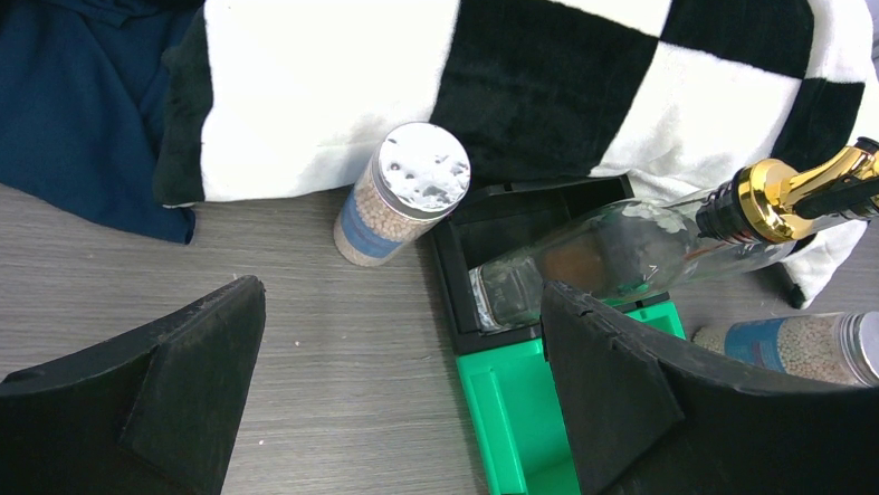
Input: What's the sideways correction so the jaws line up with the shaker jar near <411, 187>?
Output: Right by 0.4 centimeters.
Input: How much more forward travel do the fingers need to be level with the shaker jar near <411, 187>?
Output: 11.0 centimeters.
